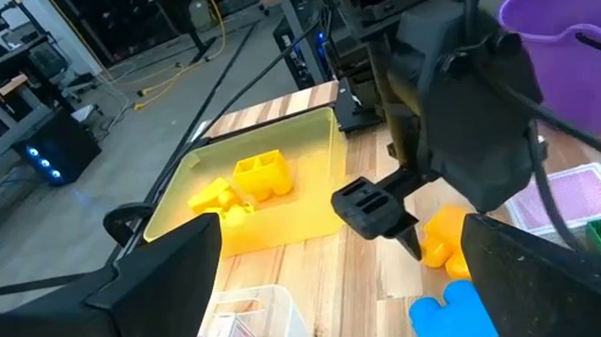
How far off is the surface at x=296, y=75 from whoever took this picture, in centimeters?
242.9 cm.

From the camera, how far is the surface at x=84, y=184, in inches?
126.3 in.

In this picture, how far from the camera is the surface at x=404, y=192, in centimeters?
30.3 cm.

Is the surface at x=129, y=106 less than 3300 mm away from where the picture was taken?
No.

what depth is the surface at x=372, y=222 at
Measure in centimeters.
28.1 cm.

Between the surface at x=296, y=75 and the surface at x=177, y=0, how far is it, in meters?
2.657 m.

